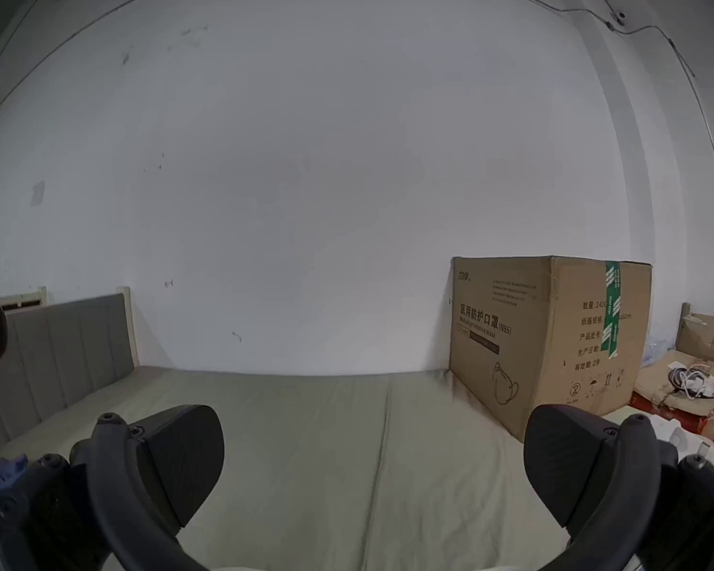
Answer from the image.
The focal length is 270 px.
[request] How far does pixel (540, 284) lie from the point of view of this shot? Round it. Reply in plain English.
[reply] That's 57 centimetres.
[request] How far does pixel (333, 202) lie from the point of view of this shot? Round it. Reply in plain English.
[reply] That's 109 centimetres.
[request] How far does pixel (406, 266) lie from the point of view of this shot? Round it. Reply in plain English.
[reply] That's 113 centimetres.
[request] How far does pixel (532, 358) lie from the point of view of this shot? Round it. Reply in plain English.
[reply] That's 58 centimetres.
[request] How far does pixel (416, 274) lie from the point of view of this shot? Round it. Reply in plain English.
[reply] That's 114 centimetres.
